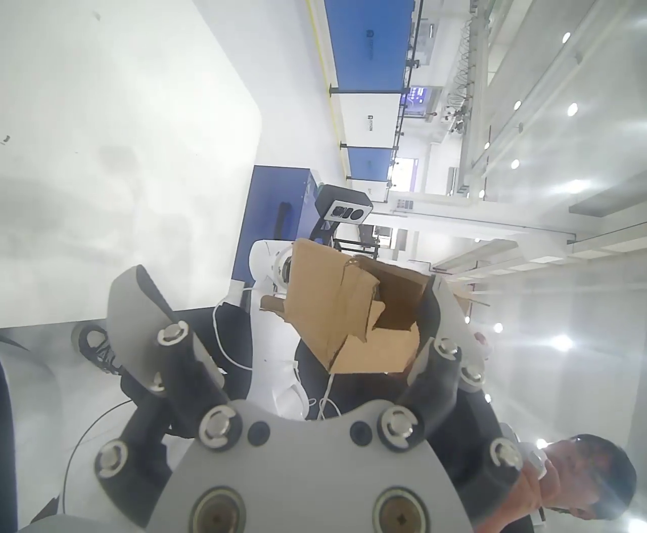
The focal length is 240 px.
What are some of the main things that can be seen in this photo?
Gripper, cardboard box, white table, person, blue cabinet, ceiling lights
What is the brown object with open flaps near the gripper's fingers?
It is an open cardboard box.
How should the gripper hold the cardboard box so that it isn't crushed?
Gently, with light pressure
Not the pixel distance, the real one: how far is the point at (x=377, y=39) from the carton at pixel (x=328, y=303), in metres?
About 3.74 m
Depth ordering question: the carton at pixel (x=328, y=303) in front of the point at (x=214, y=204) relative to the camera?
Yes
